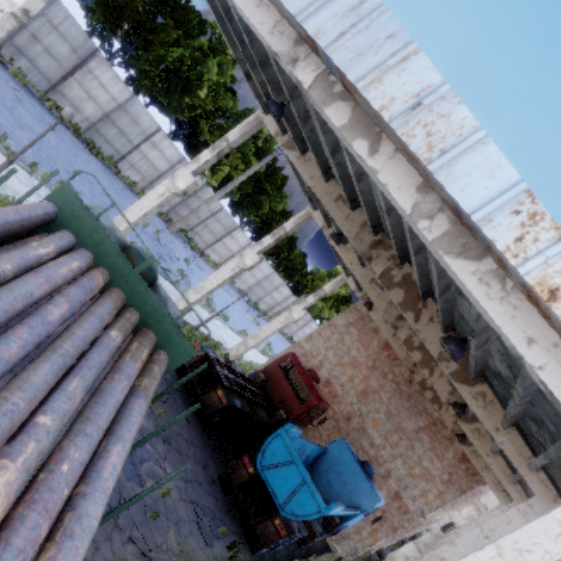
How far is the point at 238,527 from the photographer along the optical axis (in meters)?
16.3

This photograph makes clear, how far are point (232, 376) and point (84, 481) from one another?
624 inches

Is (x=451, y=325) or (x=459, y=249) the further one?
(x=451, y=325)

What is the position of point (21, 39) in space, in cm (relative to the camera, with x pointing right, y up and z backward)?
(-1178, 1067, -2534)

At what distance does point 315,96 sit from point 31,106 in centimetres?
2138

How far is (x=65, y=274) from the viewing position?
267 inches

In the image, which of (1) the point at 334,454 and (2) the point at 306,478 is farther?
(1) the point at 334,454

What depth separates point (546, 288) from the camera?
18.9ft

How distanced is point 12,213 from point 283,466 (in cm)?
1185

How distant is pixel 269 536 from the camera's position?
15.5m

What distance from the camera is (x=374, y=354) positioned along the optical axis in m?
27.6

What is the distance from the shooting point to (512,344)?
238 inches

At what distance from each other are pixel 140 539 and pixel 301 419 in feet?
44.8

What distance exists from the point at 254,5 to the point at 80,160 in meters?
20.4

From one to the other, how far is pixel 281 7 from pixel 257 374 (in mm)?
18138

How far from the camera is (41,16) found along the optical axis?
25095mm

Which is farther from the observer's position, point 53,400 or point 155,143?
point 155,143

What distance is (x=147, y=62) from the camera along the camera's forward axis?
32.4m

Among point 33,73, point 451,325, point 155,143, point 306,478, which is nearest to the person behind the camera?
point 451,325

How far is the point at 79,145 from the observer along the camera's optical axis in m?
28.8

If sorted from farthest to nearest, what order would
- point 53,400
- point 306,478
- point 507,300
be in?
point 306,478 > point 507,300 > point 53,400

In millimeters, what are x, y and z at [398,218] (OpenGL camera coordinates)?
(2505, 1256, -12267)

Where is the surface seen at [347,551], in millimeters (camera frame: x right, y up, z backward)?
(3117, -12742, -24315)
